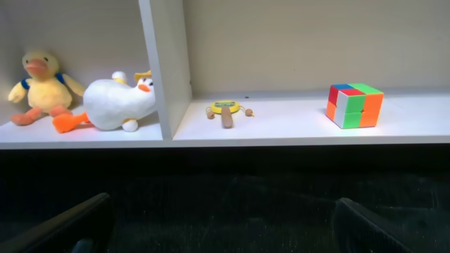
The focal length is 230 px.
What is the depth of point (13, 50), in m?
0.408
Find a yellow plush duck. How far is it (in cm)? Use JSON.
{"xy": [42, 86], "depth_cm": 39.4}
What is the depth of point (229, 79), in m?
0.472
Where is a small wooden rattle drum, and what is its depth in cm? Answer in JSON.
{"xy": [225, 111], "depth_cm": 38.0}
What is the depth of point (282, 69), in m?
0.461
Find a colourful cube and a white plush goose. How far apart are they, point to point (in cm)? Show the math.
Colourful cube: at (354, 105), depth ≈ 30.5 cm
White plush goose: at (115, 104), depth ≈ 32.2 cm
Offset in the image plane ≈ 32.6 cm
Depth offset = 32.2 − 30.5 = 1.7 cm
Straight-line distance = √(offset in the image plane² + depth offset²) = √(32.6² + 1.7²) = 32.6 cm
